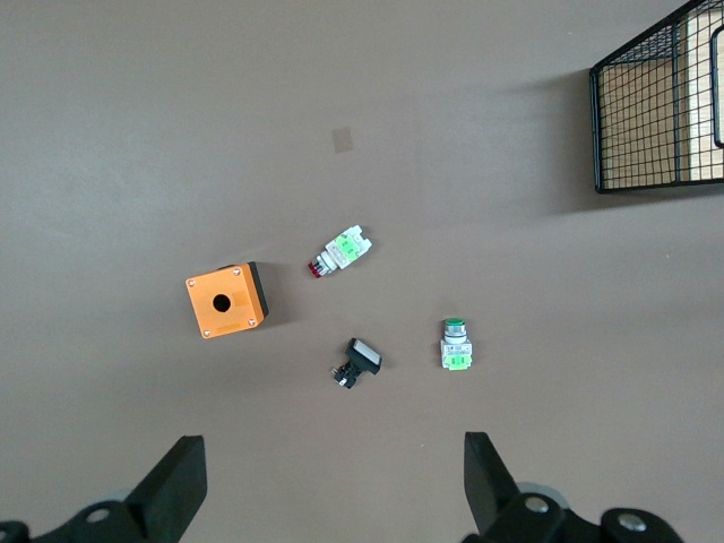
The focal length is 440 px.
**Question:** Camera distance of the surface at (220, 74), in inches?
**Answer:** Roughly 21.6 inches.

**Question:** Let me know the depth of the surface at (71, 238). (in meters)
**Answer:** Roughly 0.580 meters.

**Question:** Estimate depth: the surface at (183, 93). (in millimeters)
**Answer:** Roughly 551 millimeters.

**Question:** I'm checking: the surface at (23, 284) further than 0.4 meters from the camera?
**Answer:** Yes.

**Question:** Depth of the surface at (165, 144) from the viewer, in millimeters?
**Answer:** Roughly 561 millimeters.

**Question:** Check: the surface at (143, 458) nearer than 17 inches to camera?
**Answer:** No.

